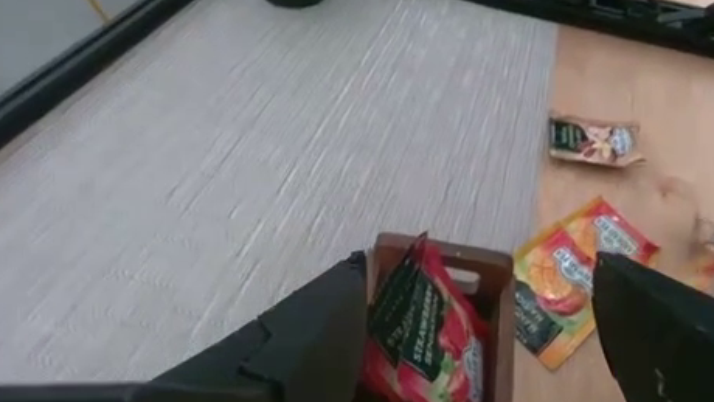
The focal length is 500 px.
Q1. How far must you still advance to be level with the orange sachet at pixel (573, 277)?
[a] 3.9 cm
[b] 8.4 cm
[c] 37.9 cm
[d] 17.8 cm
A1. d

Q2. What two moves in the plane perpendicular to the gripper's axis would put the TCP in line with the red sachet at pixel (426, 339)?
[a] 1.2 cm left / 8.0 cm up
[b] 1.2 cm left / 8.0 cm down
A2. b

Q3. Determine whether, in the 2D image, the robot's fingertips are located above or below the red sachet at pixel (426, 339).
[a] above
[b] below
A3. a

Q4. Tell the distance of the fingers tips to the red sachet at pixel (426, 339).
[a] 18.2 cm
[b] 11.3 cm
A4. b

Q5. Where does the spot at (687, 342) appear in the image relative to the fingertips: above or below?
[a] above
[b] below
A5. b

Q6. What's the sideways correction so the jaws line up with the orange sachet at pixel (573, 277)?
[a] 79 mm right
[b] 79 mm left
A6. a

